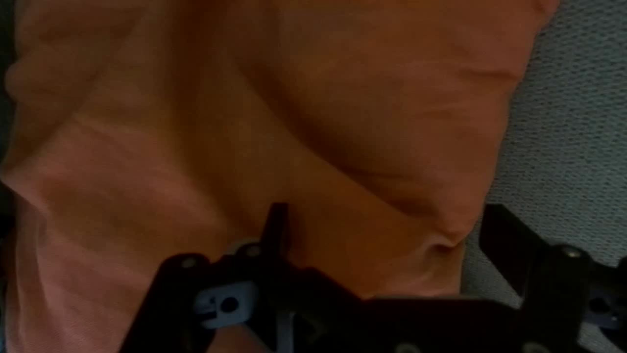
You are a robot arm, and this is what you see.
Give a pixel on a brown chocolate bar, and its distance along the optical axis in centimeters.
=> No brown chocolate bar in this image.
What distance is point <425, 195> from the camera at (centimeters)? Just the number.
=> 16.0
